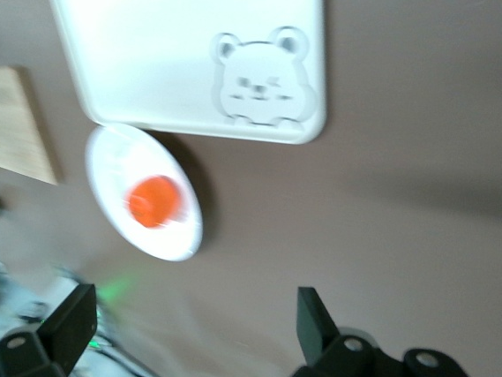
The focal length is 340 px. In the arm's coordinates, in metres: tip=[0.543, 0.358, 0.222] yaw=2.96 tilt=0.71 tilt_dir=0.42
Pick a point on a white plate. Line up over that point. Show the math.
White plate: at (124, 155)
Going straight down, the gripper lands at: (343, 140)
Offset right in the picture ≈ -0.311 m
Offset up in the picture ≈ -0.095 m
Picture right, in the arm's axes = (cos(yaw), sin(yaw)) = (cos(2.96), sin(2.96)) = (-0.984, 0.181)
Picture up, in the arm's axes = (-sin(yaw), cos(yaw)) = (-0.181, -0.984)
Move = offset right × picture right + offset up × picture up = -0.311 × (-0.984, 0.181) + (-0.095) × (-0.181, -0.984) = (0.323, 0.037) m
New position = tip + move = (0.543, 0.358) + (0.323, 0.037) = (0.866, 0.395) m
Distance to move = √(0.323² + 0.037²) = 0.325 m
Lined up already (within 0.02 m)? 0.325 ≥ 0.02, so no
